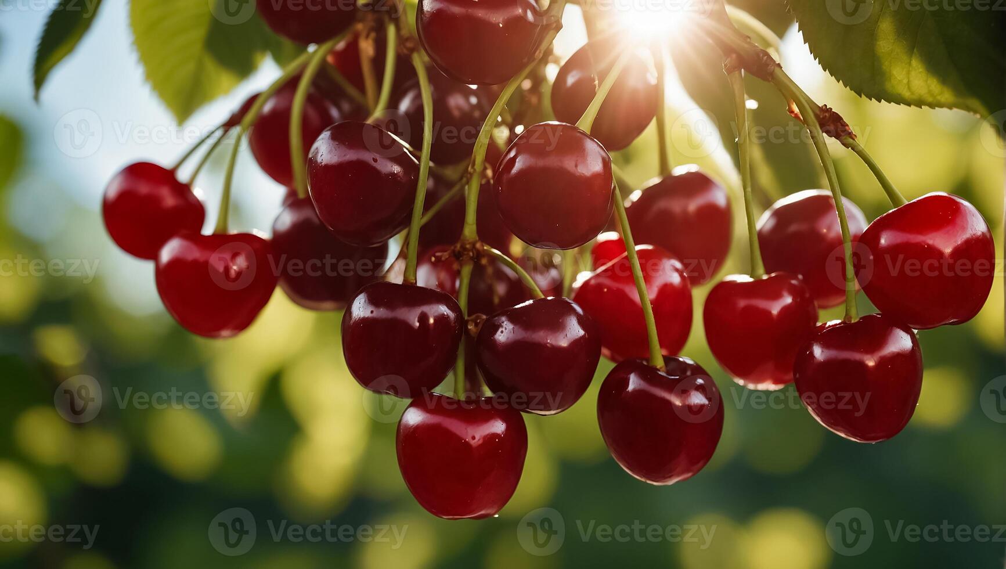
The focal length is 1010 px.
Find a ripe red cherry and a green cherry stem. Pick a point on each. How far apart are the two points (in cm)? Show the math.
Ripe red cherry: at (927, 262), depth ~ 17.0 cm
Green cherry stem: at (422, 166), depth ~ 17.0 cm
Offset across the image ~ 8.6 cm
Depth offset = 17.0 - 17.0 = 0.0 cm
Straight-line distance = sqrt(offset across the image**2 + depth offset**2) = sqrt(8.6**2 + 0.0**2) = 8.6 cm
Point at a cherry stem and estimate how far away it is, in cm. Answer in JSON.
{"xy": [828, 172], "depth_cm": 17.5}
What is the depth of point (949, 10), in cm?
17.4
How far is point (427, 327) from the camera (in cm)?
16.5
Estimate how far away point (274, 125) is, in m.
0.229
